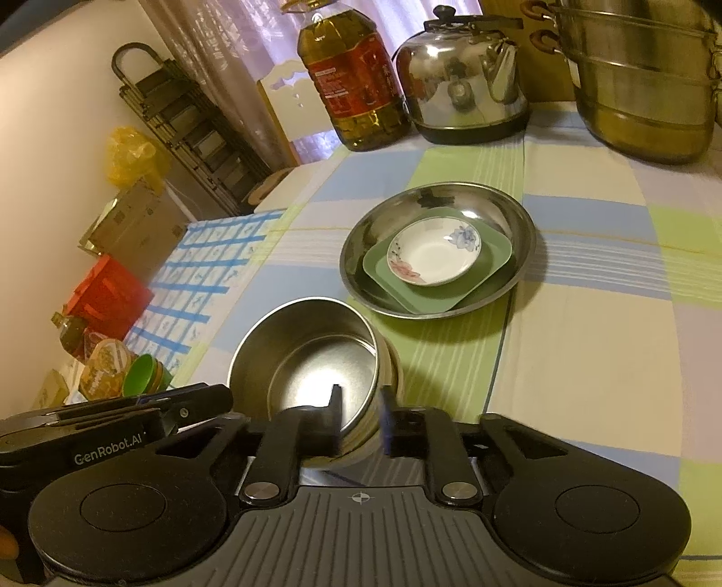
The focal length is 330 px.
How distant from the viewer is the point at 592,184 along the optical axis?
33.8cm

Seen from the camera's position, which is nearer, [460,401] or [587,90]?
[460,401]

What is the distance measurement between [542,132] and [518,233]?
291mm

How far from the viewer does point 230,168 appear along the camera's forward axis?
6.843 ft

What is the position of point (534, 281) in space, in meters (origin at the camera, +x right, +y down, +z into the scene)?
(0.172, -0.030, 0.297)

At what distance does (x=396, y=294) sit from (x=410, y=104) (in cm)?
40.9

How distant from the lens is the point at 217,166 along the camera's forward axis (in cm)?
199.7

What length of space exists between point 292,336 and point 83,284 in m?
1.396

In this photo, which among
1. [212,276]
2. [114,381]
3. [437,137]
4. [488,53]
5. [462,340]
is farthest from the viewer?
[212,276]

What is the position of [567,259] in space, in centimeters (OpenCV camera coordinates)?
(21.4, -5.4, 29.4)

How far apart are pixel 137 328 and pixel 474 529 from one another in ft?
4.776

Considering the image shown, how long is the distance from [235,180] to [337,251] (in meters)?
2.062

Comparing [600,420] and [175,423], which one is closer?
[175,423]

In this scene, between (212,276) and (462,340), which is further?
(212,276)

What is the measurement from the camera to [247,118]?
1879mm

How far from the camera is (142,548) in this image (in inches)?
1.35

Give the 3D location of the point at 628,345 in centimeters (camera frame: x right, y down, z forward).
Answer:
(22.9, 2.8, 21.7)

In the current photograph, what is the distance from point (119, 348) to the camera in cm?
83.0

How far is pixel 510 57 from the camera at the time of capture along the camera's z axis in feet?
1.074

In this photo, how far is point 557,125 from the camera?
17.51 inches

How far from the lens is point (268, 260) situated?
0.495 metres

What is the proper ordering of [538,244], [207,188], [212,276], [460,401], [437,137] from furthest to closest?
[207,188] > [212,276] > [437,137] > [538,244] > [460,401]

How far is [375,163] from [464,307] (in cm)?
40.1
